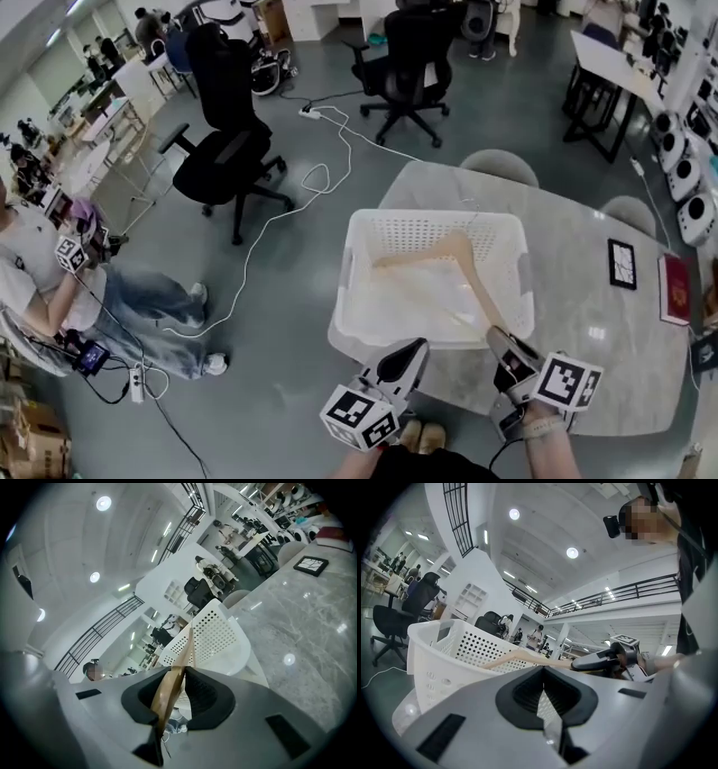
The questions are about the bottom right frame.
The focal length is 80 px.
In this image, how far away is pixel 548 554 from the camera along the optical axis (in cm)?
428.2

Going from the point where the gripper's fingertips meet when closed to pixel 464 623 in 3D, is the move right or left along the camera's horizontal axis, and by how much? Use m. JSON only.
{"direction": "left", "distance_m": 0.261}

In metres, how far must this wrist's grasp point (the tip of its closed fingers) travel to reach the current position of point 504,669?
0.296

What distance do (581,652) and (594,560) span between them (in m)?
6.486

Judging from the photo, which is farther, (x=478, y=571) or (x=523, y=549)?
(x=523, y=549)

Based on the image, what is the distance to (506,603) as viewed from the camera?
11.434 ft

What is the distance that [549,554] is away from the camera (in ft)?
13.937

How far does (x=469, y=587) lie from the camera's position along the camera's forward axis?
264.6cm

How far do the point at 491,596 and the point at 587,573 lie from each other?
5219 millimetres

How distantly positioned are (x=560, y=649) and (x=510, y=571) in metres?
7.887

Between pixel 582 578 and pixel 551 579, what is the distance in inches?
91.17

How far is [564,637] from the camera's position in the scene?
3485 millimetres

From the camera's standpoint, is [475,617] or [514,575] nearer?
[475,617]

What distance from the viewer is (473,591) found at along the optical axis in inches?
107.50

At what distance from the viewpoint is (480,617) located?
3.602 feet

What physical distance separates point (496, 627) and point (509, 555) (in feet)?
22.941

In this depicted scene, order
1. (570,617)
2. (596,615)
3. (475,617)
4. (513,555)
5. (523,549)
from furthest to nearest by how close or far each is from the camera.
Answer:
1. (513,555)
2. (523,549)
3. (570,617)
4. (475,617)
5. (596,615)

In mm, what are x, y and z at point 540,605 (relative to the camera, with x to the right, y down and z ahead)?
(15, -1577, 6520)

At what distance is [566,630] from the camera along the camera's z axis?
3568 millimetres

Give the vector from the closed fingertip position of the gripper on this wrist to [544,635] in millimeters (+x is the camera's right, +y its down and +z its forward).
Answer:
(336, 800, 6905)

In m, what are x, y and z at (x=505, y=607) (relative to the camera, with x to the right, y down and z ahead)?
(-1.520, -0.799, 3.468)

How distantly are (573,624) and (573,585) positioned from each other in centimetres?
353.2

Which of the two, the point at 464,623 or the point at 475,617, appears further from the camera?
the point at 475,617

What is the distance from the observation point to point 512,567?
633.9cm

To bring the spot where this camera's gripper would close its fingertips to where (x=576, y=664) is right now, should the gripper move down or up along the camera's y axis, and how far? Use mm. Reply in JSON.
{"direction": "down", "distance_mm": 32}

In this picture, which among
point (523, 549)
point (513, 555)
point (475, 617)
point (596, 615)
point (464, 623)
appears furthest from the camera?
point (513, 555)

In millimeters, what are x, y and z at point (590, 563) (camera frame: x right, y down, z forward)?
(2675, -3292, 3488)
